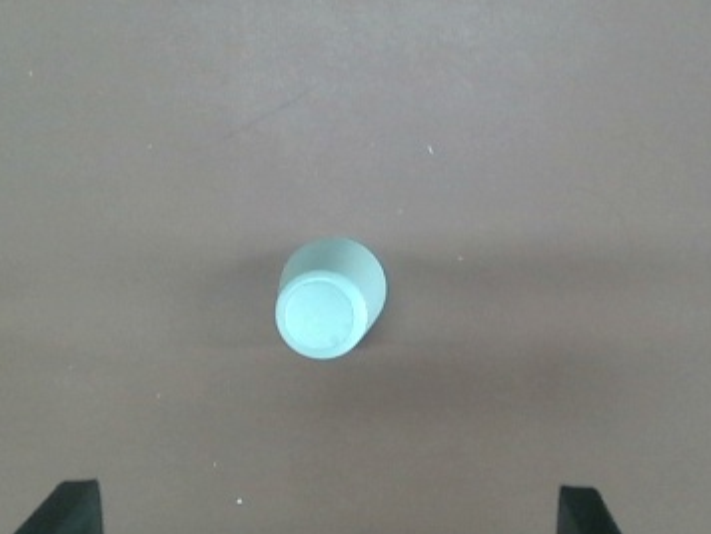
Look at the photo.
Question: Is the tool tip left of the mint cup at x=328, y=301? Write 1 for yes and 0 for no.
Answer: 0

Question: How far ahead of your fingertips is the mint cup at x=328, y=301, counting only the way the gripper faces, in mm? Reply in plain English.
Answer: The gripper's remaining advance to be level with the mint cup at x=328, y=301 is 300 mm.

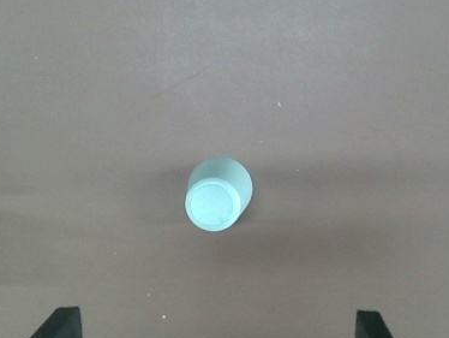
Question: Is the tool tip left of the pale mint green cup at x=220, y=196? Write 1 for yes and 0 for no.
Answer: 0

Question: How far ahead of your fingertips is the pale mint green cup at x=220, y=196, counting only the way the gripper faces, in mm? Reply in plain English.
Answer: The gripper's remaining advance to be level with the pale mint green cup at x=220, y=196 is 297 mm.

